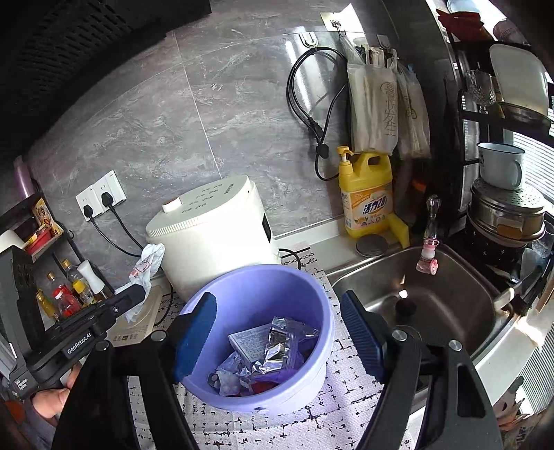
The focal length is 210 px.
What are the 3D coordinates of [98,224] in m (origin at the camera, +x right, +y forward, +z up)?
(-0.525, 0.460, 0.038)

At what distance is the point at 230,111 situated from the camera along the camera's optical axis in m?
0.410

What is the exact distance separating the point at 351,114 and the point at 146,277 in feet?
1.703

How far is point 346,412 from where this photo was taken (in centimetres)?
21.4

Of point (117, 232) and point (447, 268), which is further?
point (117, 232)

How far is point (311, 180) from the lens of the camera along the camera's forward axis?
0.521 m

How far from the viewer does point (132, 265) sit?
21.39 inches

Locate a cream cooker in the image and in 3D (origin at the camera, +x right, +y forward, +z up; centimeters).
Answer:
[215, 235], at (-8.7, 29.1, 0.2)

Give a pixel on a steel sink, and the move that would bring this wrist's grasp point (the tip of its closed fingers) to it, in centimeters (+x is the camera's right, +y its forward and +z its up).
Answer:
(433,287), offset (41.9, 31.9, -9.9)

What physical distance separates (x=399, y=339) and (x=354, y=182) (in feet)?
1.449

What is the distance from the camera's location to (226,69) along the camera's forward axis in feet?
1.166

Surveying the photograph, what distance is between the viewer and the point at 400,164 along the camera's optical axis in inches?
18.90

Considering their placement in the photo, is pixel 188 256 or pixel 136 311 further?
pixel 188 256

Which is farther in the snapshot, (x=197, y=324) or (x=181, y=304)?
(x=181, y=304)

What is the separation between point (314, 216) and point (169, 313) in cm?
47.9

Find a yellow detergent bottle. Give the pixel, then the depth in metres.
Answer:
(367,197), 0.476 metres

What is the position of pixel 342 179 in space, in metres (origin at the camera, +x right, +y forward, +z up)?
(0.154, 0.470, 0.136)

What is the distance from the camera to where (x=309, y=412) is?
0.234 metres

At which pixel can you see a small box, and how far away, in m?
(249,343), 0.258 m

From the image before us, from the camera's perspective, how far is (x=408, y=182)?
19.92 inches

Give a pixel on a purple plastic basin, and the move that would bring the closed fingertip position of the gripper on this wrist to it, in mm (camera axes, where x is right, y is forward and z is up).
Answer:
[263,294], offset (-21, 179, -48)

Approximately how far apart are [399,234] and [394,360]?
0.492 metres
